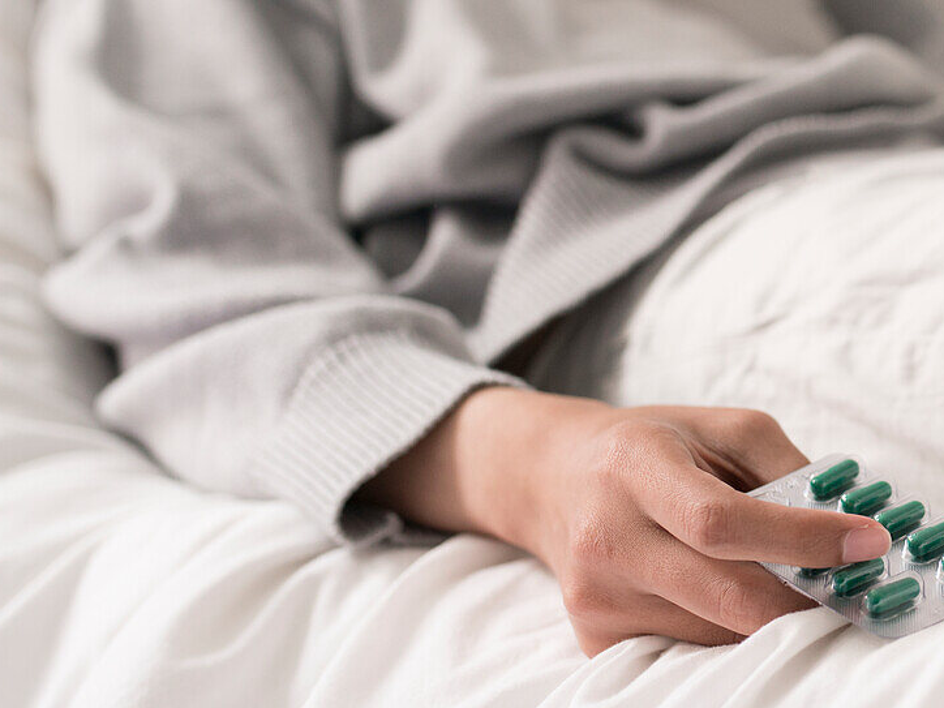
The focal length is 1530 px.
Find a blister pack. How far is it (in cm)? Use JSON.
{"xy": [908, 567], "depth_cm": 46.1}
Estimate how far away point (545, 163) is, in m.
0.72
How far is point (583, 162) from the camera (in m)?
0.72
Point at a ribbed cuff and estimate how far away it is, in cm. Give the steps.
Pixel: (361, 425)
Edges: (292, 500), (433, 347)
Span in pixels = √((433 - 292)² + (500 - 347)²) = 208 px
Physical span ≈ 8.0 cm
Depth = focal length · physical span / span in pixels = 1530 · 8.0 / 208 = 58.8 cm
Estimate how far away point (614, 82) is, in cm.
70.9
